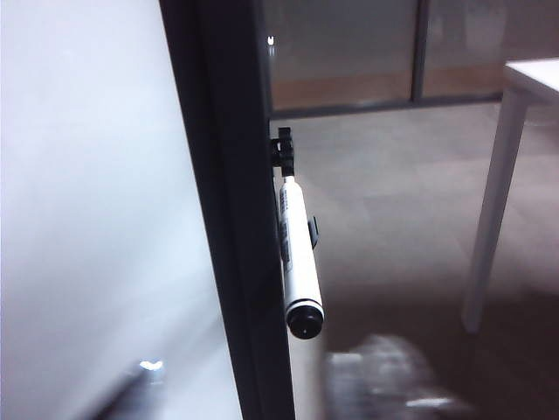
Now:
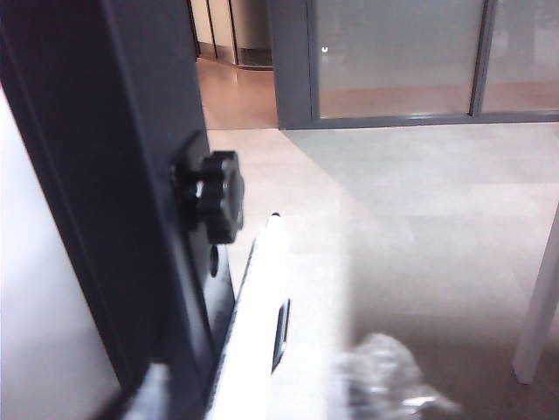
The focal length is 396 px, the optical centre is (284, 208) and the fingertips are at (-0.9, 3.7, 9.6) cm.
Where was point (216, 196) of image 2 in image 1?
[291, 149]
